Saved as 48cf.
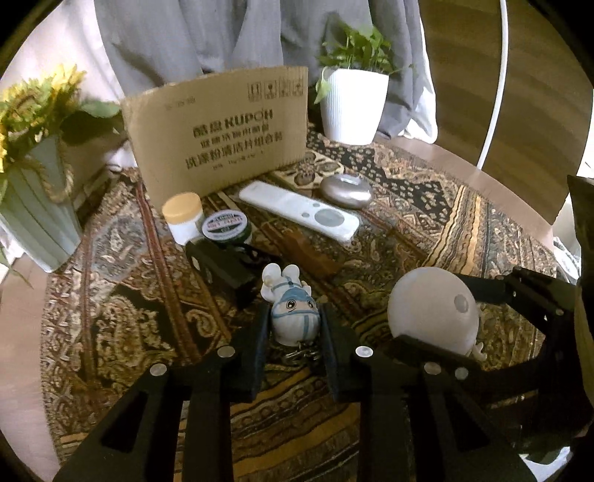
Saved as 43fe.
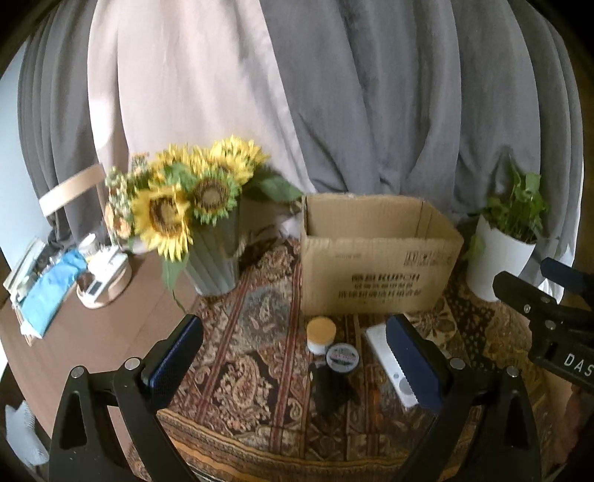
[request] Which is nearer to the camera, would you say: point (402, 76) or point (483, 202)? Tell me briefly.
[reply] The closer one is point (402, 76).
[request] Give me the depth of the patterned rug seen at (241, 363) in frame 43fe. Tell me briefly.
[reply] About 11.4 inches from the camera.
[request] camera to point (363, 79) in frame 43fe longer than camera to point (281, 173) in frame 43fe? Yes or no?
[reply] No.
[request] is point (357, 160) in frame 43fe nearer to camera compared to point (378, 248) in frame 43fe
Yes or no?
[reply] No.
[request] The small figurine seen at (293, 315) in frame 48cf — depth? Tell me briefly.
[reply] Around 4.3 inches.
